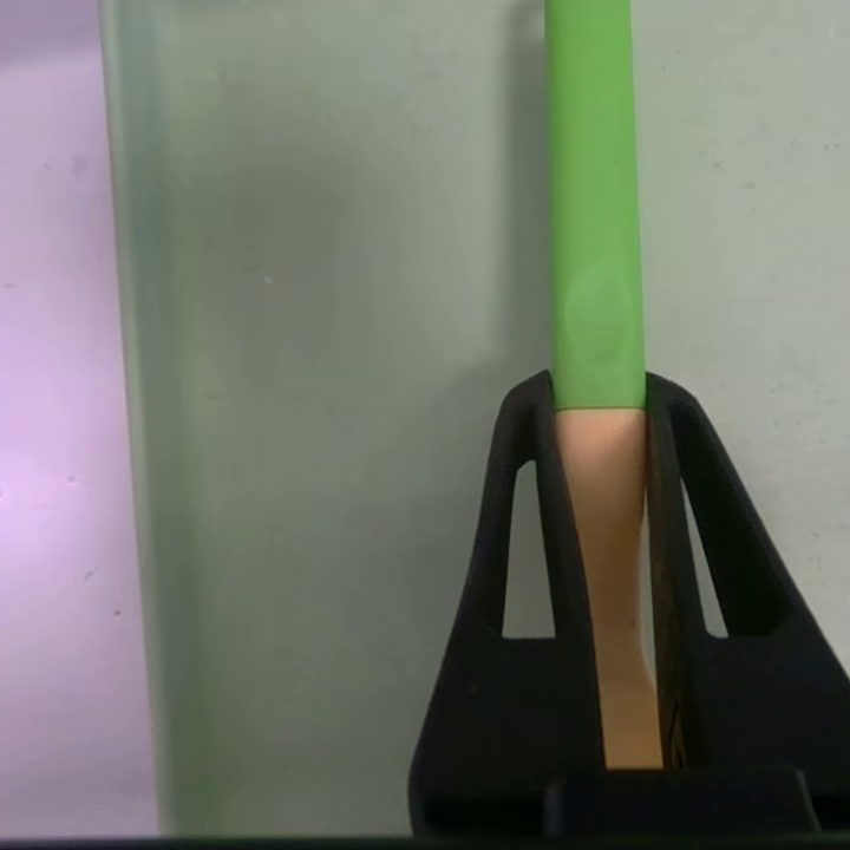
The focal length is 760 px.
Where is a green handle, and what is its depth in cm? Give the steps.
Position in the image: (588, 210)
Edges: (551, 205), (636, 203)
Size in pixels = √((636 - 551)² + (205 - 203)²) = 85 px
Actual size ≈ 1.3 cm
Distance = focal length · actual size / size in pixels = 760 · 1.3 / 85 = 11.6 cm
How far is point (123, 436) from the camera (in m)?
0.154
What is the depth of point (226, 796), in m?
0.148
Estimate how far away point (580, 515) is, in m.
0.114
